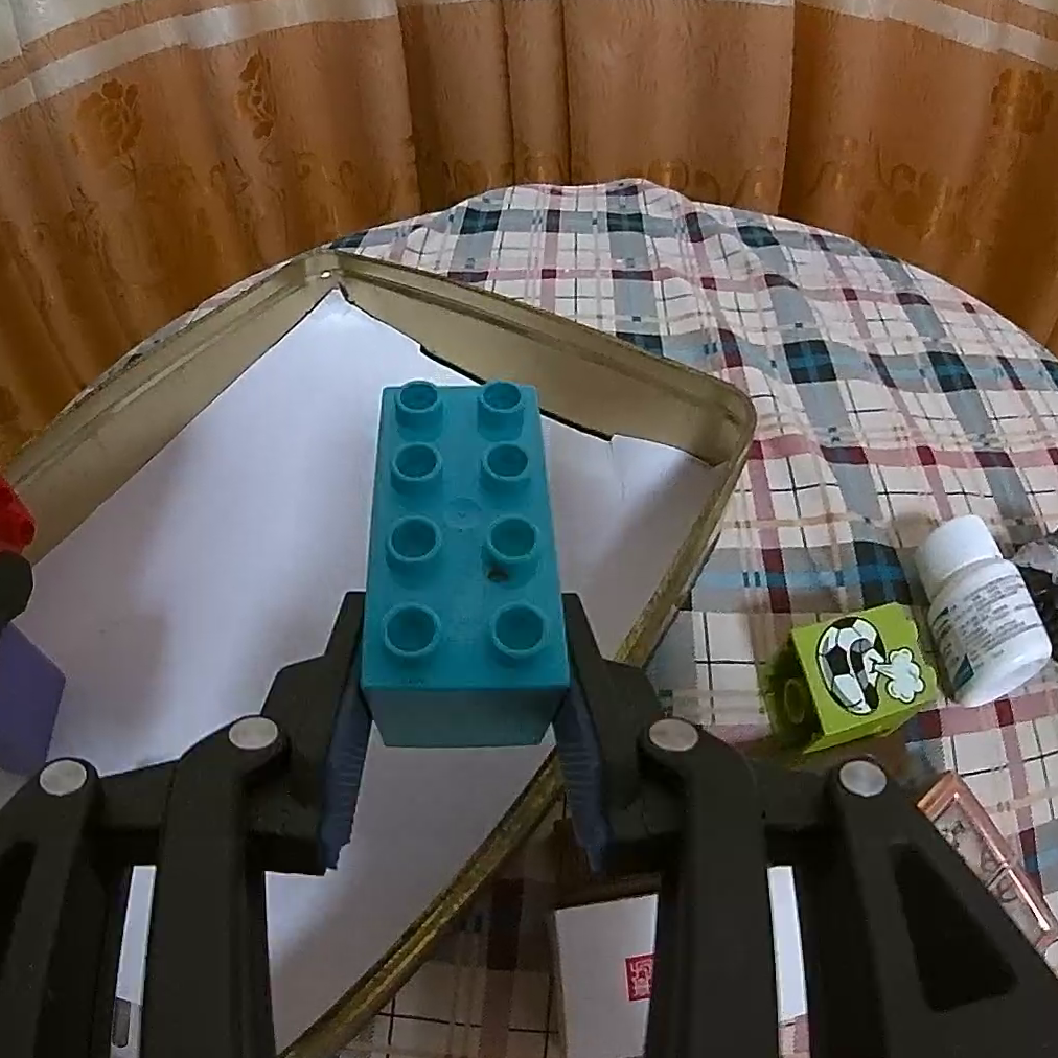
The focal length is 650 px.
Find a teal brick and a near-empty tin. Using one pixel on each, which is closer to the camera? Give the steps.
Teal brick: at (466, 552), depth ≈ 10.4 cm
Near-empty tin: at (702, 406), depth ≈ 19.3 cm
Comparison: 10.4 < 19.3
Answer: teal brick
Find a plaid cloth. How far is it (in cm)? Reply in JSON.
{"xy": [869, 374], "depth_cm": 24.3}
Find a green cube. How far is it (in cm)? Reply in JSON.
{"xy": [853, 667], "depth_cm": 13.6}
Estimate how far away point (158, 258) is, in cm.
64.7
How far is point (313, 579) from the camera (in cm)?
20.0
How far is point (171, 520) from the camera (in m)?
0.220
